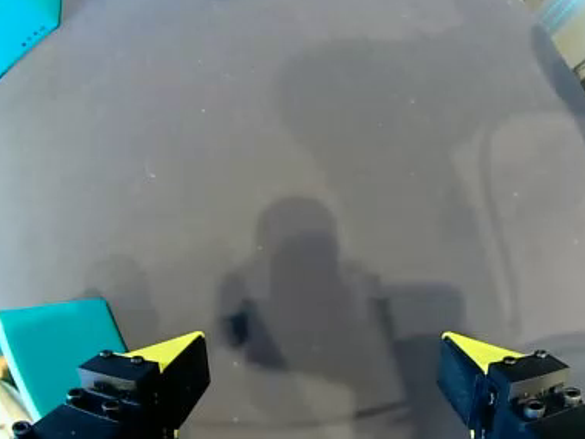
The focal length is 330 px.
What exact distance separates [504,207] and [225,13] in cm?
37.1

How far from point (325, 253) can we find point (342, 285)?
0.032 m

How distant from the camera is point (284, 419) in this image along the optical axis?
0.855 ft

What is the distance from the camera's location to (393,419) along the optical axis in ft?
0.839

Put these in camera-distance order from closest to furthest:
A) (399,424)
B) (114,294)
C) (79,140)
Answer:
(399,424), (114,294), (79,140)

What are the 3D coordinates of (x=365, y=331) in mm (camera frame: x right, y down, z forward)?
(62, 99, 268)

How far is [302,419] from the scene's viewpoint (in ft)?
0.853

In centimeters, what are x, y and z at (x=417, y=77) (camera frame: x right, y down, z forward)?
(12.7, -14.7, 29.6)

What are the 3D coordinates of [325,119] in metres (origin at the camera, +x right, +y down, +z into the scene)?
(0.030, -0.093, 0.294)

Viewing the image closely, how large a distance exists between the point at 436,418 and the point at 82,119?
1.621 feet

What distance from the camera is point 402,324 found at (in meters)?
0.268

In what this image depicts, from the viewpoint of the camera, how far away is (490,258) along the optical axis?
0.887 feet

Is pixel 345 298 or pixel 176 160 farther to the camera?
pixel 176 160

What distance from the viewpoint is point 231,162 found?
29.2 cm

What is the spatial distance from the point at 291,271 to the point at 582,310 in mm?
341

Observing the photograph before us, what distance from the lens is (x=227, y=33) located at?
1.024 feet

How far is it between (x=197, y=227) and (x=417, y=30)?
0.316 metres

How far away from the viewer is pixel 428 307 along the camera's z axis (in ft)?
0.879

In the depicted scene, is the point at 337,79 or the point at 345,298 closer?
the point at 345,298

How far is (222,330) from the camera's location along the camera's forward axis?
274 millimetres

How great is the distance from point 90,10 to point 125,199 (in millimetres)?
316

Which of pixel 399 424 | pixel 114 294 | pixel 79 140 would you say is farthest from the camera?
pixel 79 140
